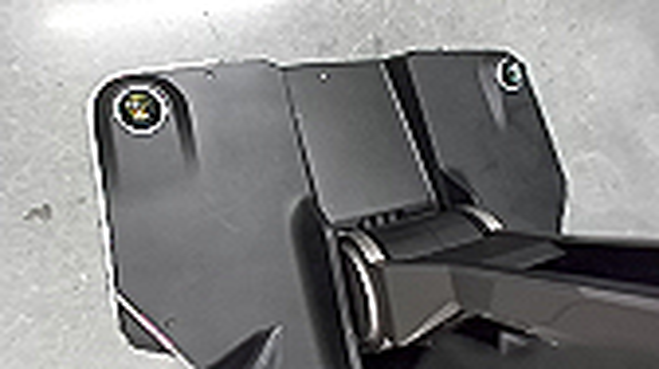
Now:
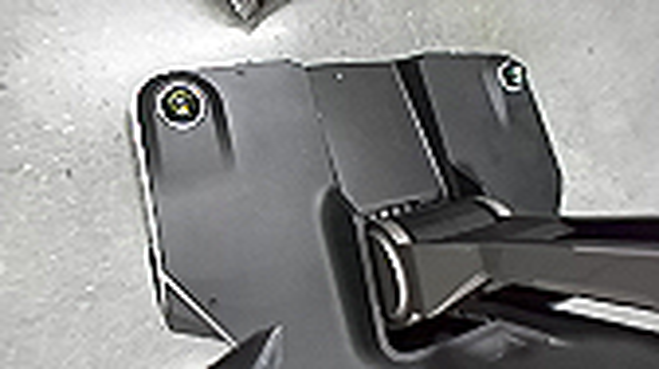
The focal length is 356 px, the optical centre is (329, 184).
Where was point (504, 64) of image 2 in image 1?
[503, 61]
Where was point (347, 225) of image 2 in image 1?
[319, 240]
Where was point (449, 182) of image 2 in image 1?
[437, 189]
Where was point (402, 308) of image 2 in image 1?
[374, 332]
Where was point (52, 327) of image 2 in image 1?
[26, 338]
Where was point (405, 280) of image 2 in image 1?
[377, 304]
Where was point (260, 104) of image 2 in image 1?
[229, 106]
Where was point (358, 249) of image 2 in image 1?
[331, 265]
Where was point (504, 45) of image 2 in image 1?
[509, 41]
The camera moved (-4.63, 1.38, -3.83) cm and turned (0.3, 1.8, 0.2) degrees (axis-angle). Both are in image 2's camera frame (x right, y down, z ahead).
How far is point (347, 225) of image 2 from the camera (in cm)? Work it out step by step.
Match in image 1: (319, 240)
Lens distortion: small
Corrected for the turn = (319, 240) rotated by (-0.3, -1.8, -0.2) degrees = (308, 242)
Parallax in x = 308 - 347 = -39 px
Pixels from centre = 308 - 329 = -21 px
Depth = (focal length × move right - pixels from centre × move ahead) / parallax = (356 × (-4.63) - (-21) × (-3.83)) / (-39) = (-1648.28 - 80.43) / (-39) = -1728.71 / (-39) = 44.3 cm
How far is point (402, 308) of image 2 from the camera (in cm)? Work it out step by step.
Match in image 1: (374, 332)
Lens distortion: small
Corrected for the turn = (374, 332) rotated by (-0.3, -1.8, -0.2) degrees = (363, 334)
Parallax in x = 363 - 402 = -39 px
Pixels from centre = 363 - 329 = 34 px
Depth = (focal length × move right - pixels from centre × move ahead) / parallax = (356 × (-4.63) - 34 × (-3.83)) / (-39) = (-1648.28 - (-130.22)) / (-39) = -1518.06 / (-39) = 38.9 cm
